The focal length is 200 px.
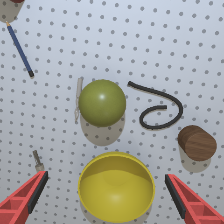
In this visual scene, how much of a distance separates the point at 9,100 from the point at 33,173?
14.5 centimetres

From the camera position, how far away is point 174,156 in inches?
14.58

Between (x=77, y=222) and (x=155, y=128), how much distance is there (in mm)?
245

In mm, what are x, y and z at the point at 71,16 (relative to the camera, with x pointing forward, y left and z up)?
(319, 64, 150)

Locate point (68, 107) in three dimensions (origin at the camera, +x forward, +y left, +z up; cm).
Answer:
(35.2, 7.6, 0.8)

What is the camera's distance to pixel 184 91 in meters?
0.344

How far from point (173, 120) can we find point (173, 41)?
126 mm

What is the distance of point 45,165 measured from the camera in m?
0.379

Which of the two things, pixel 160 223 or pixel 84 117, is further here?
pixel 160 223

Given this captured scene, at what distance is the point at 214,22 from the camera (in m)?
0.319

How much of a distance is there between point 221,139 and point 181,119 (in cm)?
7.7

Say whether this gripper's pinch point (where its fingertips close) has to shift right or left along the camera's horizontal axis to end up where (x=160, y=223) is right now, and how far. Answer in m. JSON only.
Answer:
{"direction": "right", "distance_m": 0.096}

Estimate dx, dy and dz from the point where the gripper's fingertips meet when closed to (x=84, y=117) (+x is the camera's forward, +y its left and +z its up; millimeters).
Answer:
(191, 37, 25)

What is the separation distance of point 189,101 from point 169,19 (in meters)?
0.134

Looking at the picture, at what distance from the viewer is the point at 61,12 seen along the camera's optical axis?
318 millimetres

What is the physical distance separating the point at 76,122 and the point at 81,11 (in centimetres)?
18.0

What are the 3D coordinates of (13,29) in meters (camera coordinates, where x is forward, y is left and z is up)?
(0.324, 0.160, 0.133)

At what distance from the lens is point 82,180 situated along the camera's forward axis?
1.132 feet

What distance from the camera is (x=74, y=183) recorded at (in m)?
0.386

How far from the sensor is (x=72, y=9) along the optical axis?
0.316 meters

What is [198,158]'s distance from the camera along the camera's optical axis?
1.070 feet
